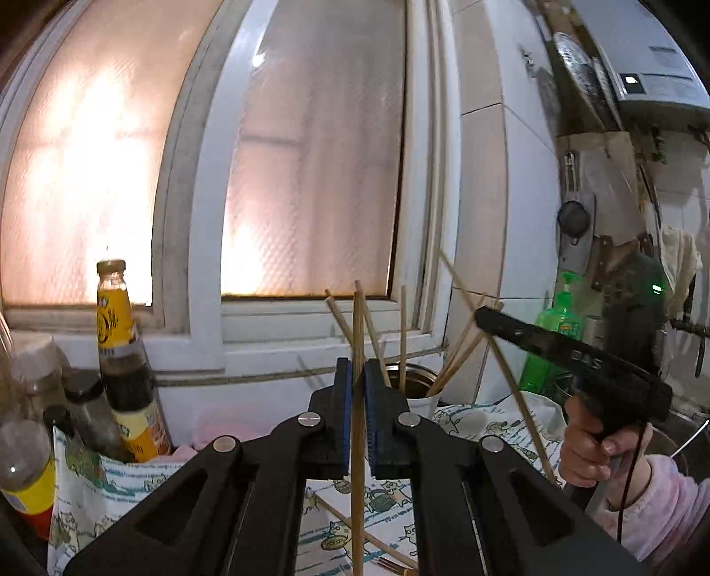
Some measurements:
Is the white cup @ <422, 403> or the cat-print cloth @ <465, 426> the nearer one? white cup
